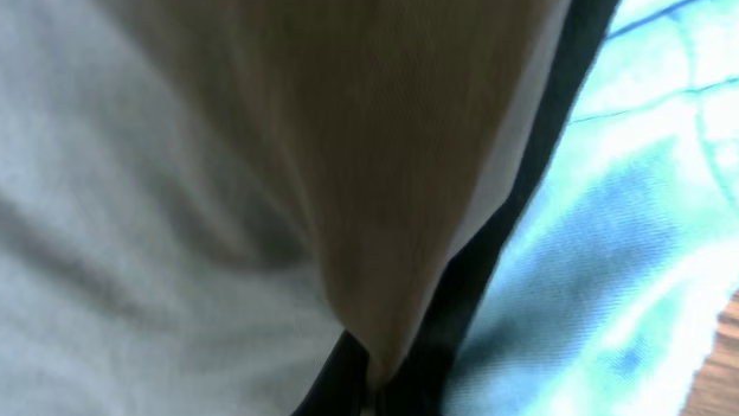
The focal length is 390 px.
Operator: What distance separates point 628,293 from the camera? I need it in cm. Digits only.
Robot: 8.8
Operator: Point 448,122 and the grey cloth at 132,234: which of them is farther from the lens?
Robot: grey cloth at 132,234
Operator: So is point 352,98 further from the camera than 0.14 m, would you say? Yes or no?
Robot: No
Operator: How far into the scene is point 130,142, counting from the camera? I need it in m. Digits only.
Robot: 0.099
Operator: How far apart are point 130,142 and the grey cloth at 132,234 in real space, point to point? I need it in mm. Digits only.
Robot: 25
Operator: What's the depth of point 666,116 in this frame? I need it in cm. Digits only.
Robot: 8.1
